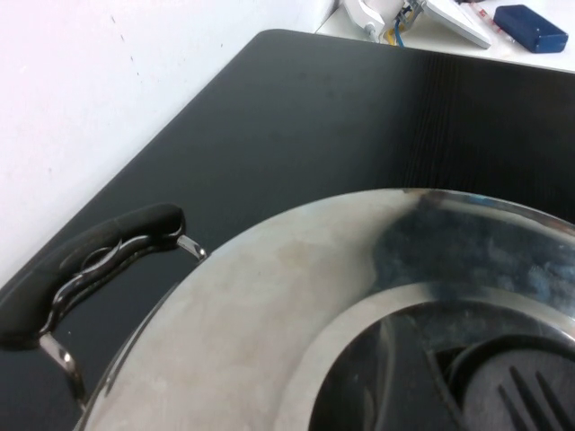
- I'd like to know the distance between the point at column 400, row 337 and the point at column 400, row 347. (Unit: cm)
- 0.4 centimetres
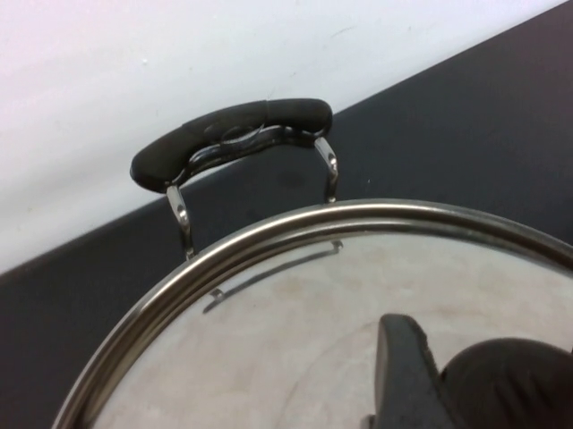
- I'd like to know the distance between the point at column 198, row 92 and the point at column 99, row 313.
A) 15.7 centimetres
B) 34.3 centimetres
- A) 15.7 centimetres
